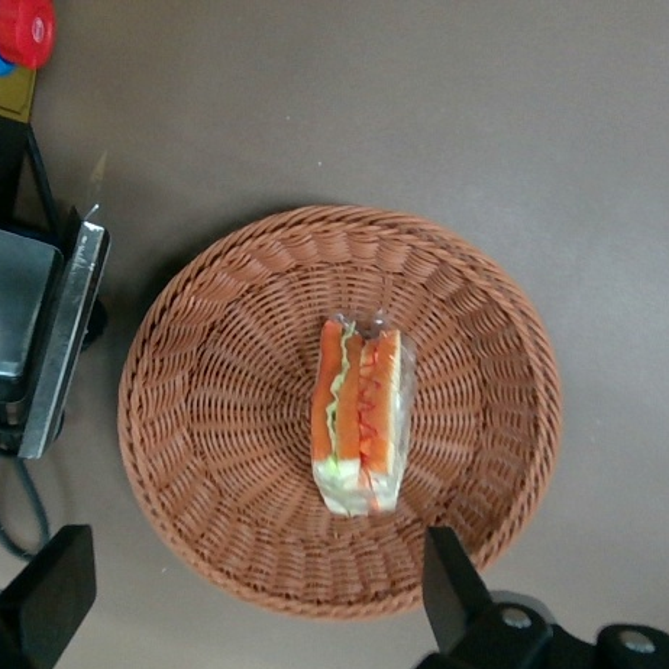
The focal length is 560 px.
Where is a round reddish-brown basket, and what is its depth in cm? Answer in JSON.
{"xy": [215, 435], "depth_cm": 41.8}
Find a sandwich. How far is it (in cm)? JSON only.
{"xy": [359, 417], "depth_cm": 31.4}
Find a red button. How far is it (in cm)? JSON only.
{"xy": [20, 26], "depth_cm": 28.6}
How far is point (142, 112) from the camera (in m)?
0.372
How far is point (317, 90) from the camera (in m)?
0.368
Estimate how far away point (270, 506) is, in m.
0.429
